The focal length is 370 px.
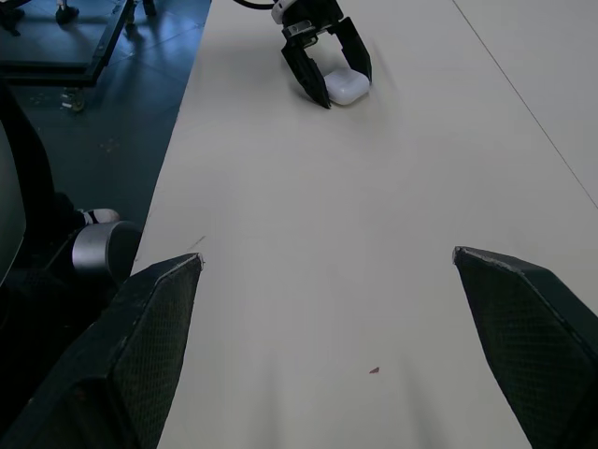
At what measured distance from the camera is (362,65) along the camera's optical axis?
39.1cm

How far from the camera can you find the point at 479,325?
0.299 feet

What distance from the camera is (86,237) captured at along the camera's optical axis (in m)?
0.399

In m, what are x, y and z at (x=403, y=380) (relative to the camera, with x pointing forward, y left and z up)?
(0.222, -0.062, -0.094)

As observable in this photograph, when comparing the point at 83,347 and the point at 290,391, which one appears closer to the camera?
the point at 83,347

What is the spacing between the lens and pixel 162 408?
0.073 m

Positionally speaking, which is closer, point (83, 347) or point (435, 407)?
point (83, 347)

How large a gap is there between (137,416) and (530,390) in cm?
7.4

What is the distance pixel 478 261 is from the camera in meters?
0.091

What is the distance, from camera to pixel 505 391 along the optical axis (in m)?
0.080

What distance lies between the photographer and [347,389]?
0.219 m

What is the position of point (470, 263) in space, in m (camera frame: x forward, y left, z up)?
(0.095, -0.044, -0.010)

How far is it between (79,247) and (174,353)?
1.224ft

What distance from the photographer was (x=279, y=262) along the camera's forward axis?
0.271 metres

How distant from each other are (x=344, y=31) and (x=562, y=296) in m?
0.383

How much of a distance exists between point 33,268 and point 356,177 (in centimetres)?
31.7

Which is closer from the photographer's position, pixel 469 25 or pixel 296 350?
pixel 296 350

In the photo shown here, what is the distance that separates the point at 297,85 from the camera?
406mm

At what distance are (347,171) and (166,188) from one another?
15.8 cm

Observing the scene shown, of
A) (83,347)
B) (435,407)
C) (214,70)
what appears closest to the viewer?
(83,347)

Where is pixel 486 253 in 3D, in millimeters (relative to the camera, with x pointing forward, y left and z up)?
(92, -47, -7)

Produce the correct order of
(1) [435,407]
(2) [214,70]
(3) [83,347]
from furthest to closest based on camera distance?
(2) [214,70]
(1) [435,407]
(3) [83,347]
